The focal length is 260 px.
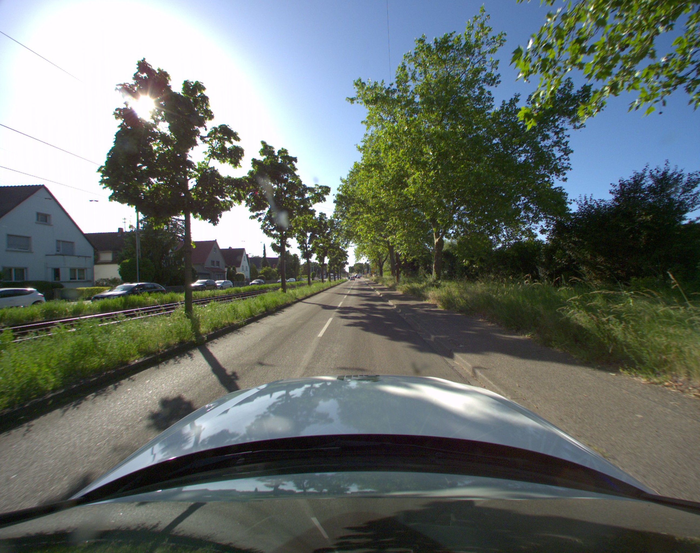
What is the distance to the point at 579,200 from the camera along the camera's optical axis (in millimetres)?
12891

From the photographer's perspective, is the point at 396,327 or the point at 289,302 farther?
the point at 289,302

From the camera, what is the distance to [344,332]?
23.2ft

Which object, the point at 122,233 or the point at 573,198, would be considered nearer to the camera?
the point at 573,198

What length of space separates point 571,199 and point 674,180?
5603 millimetres

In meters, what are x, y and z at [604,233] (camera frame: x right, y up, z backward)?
(10.17, 1.68, -10.69)

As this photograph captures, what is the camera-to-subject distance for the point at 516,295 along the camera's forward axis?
6.41 metres

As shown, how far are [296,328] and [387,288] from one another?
67.6ft

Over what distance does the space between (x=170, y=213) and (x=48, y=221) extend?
35.1 meters

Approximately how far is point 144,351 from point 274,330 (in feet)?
9.94

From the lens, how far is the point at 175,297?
18467 mm

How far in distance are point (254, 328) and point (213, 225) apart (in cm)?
325

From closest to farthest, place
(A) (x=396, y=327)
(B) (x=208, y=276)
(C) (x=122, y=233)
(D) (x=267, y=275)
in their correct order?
(A) (x=396, y=327) < (C) (x=122, y=233) < (B) (x=208, y=276) < (D) (x=267, y=275)

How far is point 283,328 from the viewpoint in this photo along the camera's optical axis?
776 centimetres

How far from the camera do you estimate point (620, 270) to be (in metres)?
9.99

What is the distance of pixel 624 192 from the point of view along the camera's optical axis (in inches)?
389

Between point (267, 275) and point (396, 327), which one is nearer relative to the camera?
point (396, 327)

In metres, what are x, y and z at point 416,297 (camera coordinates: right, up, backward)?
(3.67, -1.32, -15.58)

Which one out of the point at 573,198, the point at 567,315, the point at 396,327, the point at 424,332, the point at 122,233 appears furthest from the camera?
the point at 122,233

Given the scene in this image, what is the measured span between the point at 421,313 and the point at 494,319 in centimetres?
268

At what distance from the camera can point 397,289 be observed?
22844 millimetres

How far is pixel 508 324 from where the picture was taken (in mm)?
6343

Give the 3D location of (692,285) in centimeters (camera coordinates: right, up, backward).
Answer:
(1012, -30, -784)
